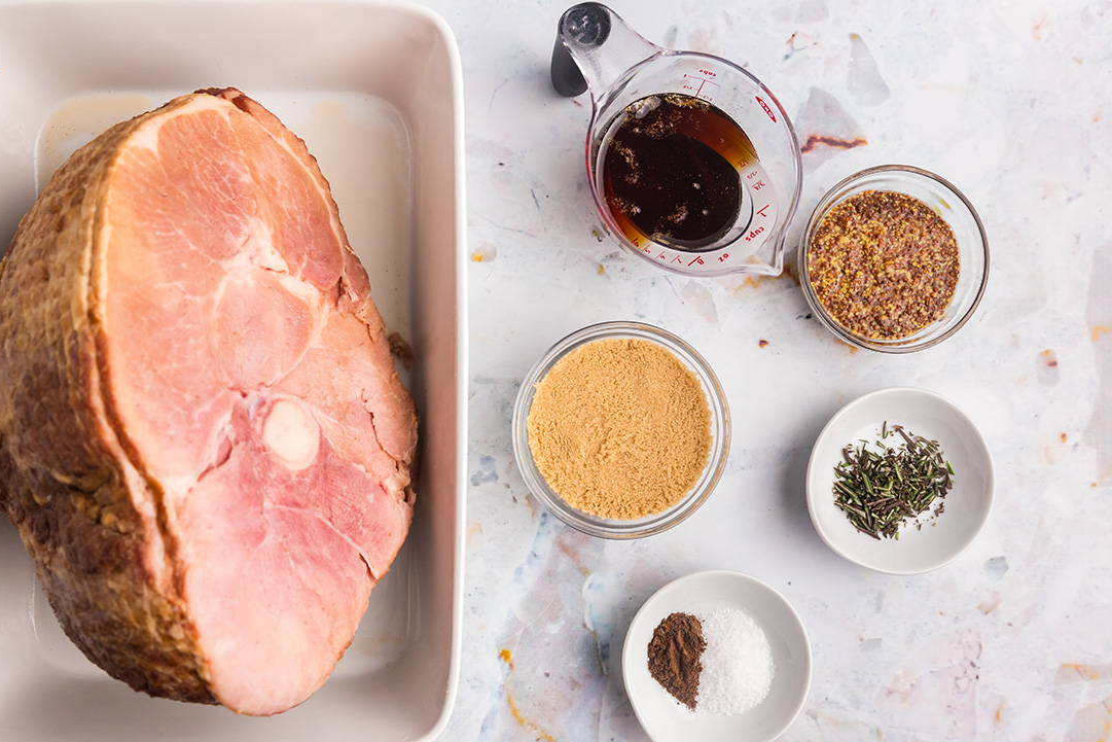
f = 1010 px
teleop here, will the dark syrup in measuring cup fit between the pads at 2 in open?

Nope

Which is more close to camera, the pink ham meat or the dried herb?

The pink ham meat sits closer.

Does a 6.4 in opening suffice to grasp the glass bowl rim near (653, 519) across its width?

Yep

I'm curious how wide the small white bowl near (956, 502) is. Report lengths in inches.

Around 3.5 in across.

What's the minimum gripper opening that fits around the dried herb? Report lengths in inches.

About 2.2 in.

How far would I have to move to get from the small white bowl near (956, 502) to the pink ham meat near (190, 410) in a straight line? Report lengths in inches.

About 14.4 in, straight-line.

